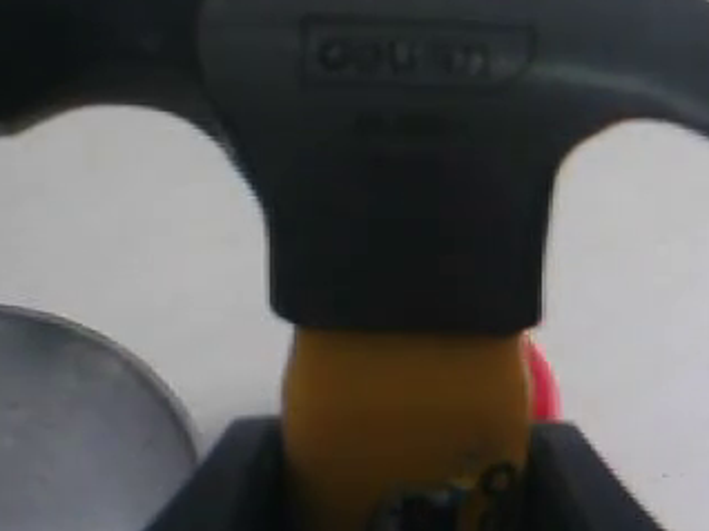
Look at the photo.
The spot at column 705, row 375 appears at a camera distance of 53.8 cm.
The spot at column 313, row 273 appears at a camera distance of 9.7 cm.
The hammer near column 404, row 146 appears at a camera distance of 9.2 cm.
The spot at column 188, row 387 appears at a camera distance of 47.8 cm.
